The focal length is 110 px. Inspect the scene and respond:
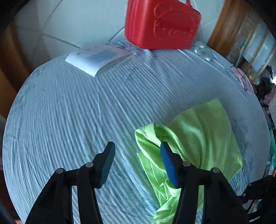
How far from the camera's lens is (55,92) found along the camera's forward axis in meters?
0.219

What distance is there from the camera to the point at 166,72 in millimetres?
290

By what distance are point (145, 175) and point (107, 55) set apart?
1.111ft

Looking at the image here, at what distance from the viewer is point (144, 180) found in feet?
0.517

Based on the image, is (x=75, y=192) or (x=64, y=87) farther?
(x=64, y=87)

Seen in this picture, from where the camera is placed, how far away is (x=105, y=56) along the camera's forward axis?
0.923ft

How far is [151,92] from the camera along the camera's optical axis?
24.6cm

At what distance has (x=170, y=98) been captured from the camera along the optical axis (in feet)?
0.801

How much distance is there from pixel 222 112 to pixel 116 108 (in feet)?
0.879

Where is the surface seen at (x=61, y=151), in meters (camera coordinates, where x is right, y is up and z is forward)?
(-0.146, -0.067, 0.160)

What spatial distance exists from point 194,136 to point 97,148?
0.171m

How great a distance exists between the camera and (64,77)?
9.69 inches

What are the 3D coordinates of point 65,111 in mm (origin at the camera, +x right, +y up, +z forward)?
(-161, 12, 199)

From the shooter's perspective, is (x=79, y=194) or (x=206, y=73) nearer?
(x=79, y=194)

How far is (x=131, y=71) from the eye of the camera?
27.5cm

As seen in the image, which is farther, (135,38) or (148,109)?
(135,38)

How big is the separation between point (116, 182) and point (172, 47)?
48.6 cm
